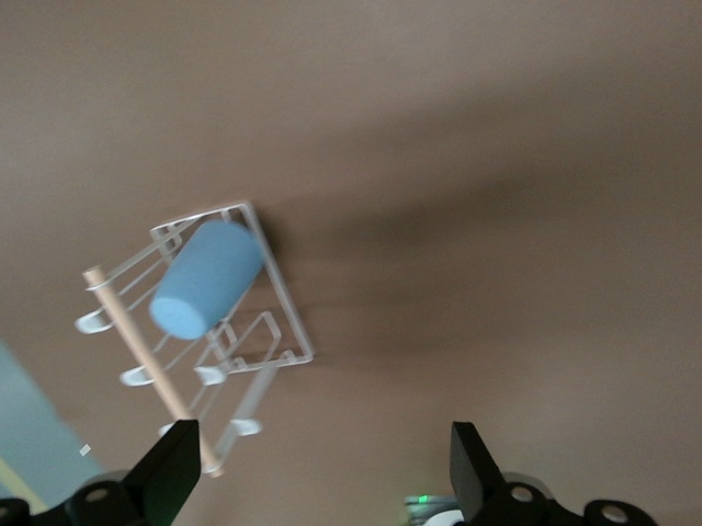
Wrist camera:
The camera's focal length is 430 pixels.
Which direction along each gripper axis, and how far, to get the fingertips on the light-blue cup in inches? Answer in a sentence.
In the tool frame, the light-blue cup is offset from the fingertips by 4.7 in left, 1.5 in up and 9.1 in forward.

